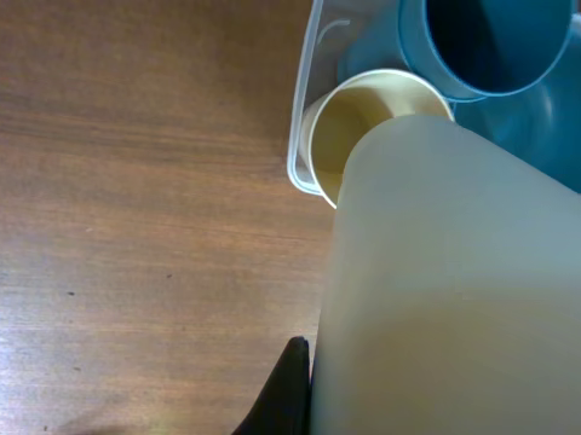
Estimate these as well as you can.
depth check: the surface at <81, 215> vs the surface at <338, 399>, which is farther the surface at <81, 215>
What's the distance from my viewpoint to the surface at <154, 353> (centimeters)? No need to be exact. 41 centimetres
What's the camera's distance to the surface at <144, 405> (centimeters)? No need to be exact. 42 centimetres
